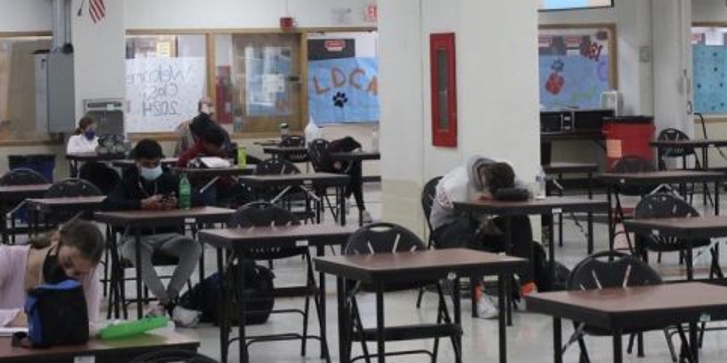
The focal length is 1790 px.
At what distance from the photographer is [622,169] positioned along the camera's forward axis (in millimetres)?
15152

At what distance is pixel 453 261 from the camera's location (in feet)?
26.9

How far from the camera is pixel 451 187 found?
11.8 meters

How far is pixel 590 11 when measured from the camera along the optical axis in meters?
24.3

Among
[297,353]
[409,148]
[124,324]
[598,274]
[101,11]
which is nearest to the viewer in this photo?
[124,324]

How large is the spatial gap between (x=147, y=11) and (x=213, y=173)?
23.8 ft

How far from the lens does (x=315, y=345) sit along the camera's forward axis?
35.3 ft

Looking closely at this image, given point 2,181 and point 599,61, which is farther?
point 599,61

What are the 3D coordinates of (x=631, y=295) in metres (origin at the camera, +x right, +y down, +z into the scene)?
(1.01, 0.43, 6.75)

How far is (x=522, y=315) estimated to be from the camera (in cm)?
1166

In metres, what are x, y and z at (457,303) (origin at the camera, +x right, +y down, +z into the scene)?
(0.46, 0.60, 8.81)

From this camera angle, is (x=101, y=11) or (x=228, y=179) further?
(x=101, y=11)

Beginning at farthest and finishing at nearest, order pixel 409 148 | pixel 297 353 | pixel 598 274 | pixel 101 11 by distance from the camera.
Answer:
pixel 101 11
pixel 409 148
pixel 297 353
pixel 598 274

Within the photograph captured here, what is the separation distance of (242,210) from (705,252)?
5105 mm

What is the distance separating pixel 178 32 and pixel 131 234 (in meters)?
11.4

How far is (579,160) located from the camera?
24287mm

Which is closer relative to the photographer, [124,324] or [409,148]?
[124,324]

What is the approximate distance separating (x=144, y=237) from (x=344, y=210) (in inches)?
229

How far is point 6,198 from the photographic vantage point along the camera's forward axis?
14.6 metres

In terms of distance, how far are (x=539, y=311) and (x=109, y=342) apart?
1721 millimetres

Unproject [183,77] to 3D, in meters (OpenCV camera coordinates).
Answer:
(-2.27, -1.31, 22.81)

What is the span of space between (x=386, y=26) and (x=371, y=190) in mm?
9003

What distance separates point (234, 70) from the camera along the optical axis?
23.1m
